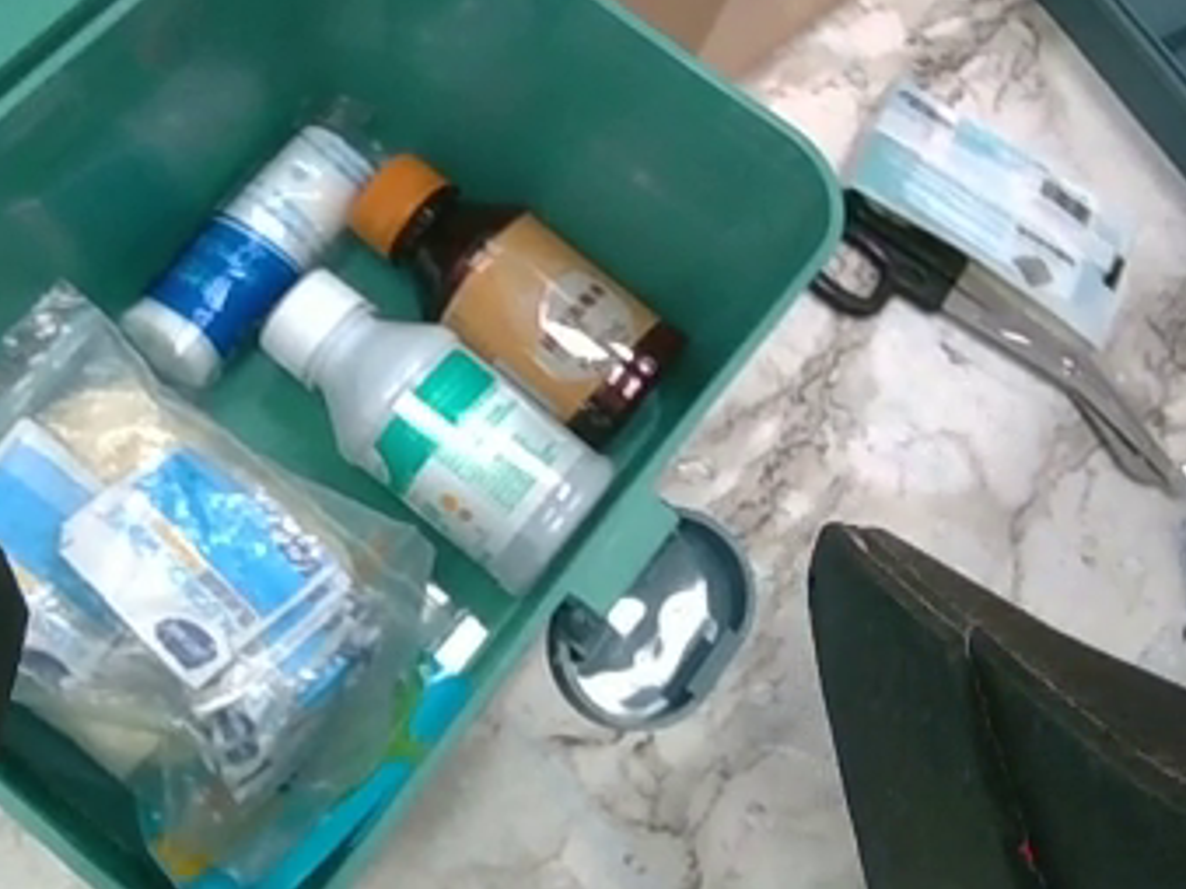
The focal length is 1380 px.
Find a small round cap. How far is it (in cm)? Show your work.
Pixel: (648, 621)
Opposite edges: (569, 703), (743, 562)
Apparent span = √((743 − 569)² + (703 − 562)²) = 224 px
True span ≈ 4.8 cm
Depth = focal length × true span ÷ apparent span = 1380 × 4.8 ÷ 224 = 29.6 cm
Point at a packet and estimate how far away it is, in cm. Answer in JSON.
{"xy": [991, 215], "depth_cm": 45.4}
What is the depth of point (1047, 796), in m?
0.091
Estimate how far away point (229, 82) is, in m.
0.360
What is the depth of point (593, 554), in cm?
26.6
